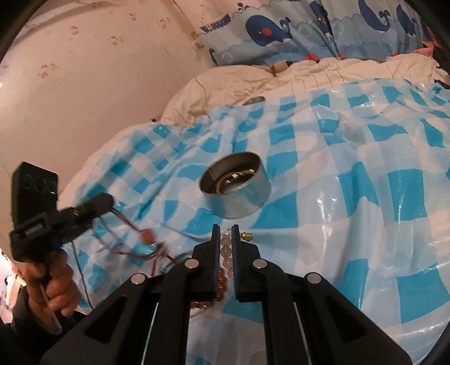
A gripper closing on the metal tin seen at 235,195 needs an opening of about 8.7 centimeters.
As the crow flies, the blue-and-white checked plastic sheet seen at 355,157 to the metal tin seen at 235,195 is 15.5 centimeters.
